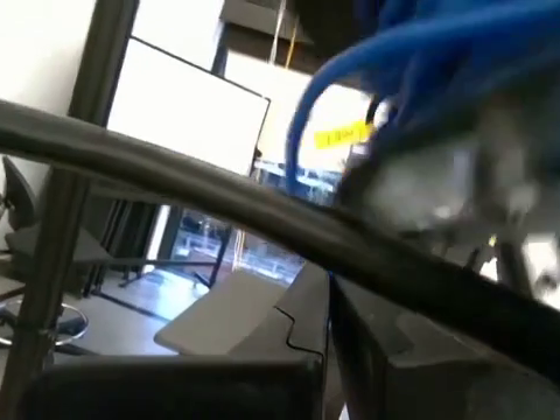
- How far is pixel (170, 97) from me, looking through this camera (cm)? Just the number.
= 251.6
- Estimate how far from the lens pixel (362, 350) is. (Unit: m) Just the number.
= 0.070
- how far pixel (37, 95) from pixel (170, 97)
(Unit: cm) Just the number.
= 89.9
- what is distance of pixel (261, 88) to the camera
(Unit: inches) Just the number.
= 125.0
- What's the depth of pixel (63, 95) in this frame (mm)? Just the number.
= 2726
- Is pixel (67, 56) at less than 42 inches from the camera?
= No
